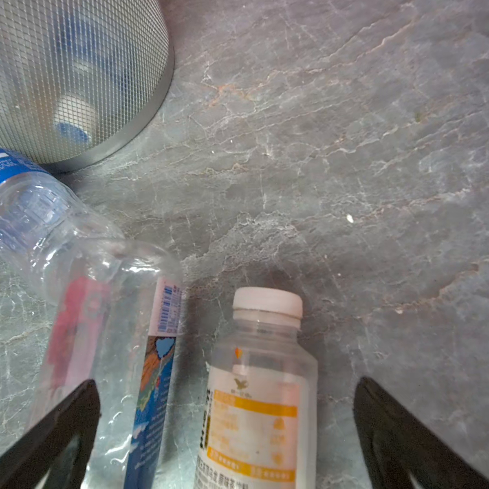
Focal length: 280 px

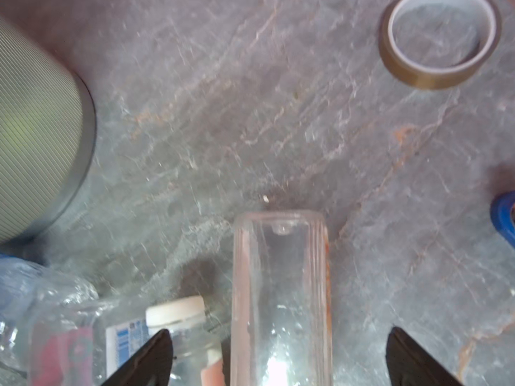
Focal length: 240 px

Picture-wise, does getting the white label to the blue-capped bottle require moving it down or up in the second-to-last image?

up

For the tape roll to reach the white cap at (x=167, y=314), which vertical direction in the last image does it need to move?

down

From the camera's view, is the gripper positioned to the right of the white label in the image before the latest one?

no

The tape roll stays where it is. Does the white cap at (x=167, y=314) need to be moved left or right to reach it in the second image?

right

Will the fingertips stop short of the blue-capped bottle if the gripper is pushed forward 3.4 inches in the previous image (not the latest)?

no

